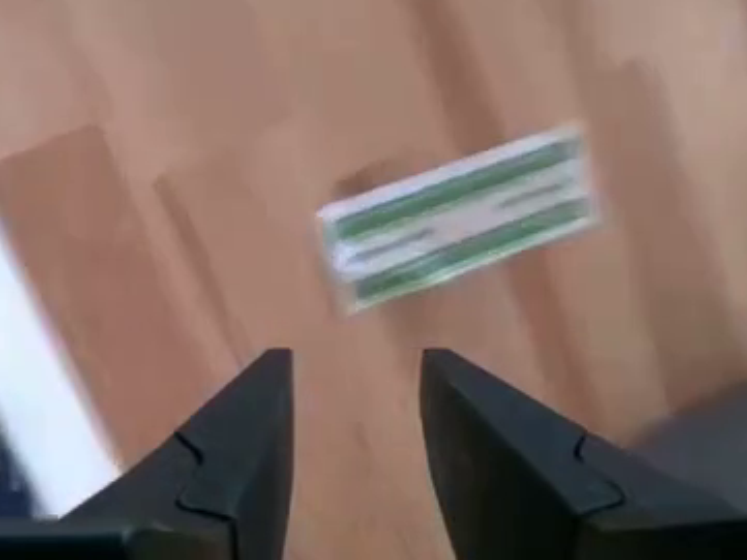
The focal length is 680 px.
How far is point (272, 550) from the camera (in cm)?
8.3
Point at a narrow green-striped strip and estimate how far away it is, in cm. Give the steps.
Position in the image: (458, 215)
Edge pixels: (325, 264), (587, 174)
Apparent size = √((587 - 325)² + (264 - 174)²) = 277 px
True size ≈ 9.4 cm
Depth = focal length · true size / apparent size = 680 · 9.4 / 277 = 23.1 cm
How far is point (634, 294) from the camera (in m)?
0.238
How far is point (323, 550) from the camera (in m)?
0.227
